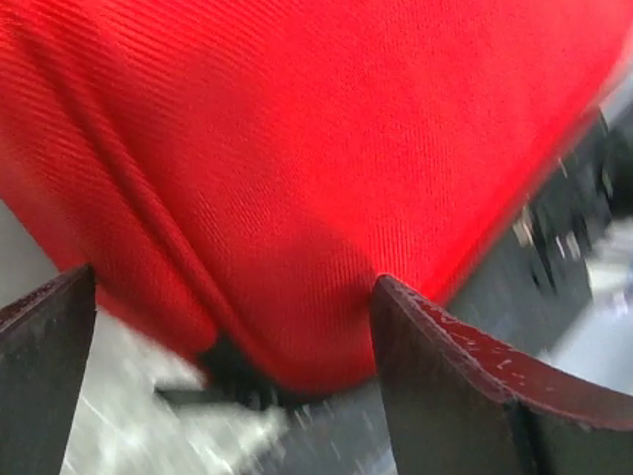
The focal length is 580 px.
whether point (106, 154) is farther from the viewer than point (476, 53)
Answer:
Nope.
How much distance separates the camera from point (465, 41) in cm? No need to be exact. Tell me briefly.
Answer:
16cm.
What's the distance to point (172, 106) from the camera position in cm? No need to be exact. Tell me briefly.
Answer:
Point (172, 106) sits about 11cm away.
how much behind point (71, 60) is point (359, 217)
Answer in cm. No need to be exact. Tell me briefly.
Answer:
4cm, approximately.
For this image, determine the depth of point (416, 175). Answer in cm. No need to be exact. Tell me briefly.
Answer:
The depth is 15cm.
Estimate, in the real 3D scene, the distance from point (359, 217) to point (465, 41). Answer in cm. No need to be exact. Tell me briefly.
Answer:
roughly 6cm
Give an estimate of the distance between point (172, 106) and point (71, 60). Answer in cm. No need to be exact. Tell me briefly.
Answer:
approx 2cm
